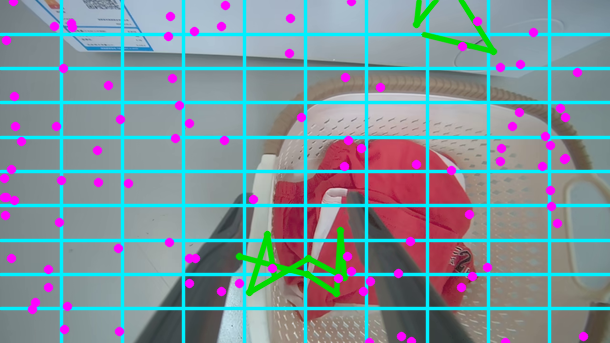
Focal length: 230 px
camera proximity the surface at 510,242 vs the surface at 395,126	surface at 395,126
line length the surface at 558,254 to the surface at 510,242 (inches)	1.8
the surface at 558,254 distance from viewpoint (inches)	8.3
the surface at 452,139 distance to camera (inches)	9.6
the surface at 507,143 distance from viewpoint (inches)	9.2
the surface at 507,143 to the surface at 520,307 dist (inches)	6.8
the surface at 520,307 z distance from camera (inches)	9.0
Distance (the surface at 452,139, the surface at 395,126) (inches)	3.0
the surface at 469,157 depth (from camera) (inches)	10.5
